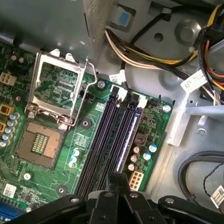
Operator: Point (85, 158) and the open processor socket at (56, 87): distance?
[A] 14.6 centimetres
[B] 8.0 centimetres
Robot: [B] 8.0 centimetres
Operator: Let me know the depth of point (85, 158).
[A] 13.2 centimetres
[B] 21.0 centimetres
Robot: [B] 21.0 centimetres
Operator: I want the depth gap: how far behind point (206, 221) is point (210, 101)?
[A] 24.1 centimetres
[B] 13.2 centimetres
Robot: [B] 13.2 centimetres
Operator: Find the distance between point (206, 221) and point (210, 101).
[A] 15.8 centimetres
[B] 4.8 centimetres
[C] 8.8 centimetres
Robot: [A] 15.8 centimetres
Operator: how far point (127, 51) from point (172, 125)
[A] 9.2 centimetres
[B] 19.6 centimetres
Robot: [A] 9.2 centimetres
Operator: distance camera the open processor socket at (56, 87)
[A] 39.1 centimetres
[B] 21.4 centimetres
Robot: [B] 21.4 centimetres
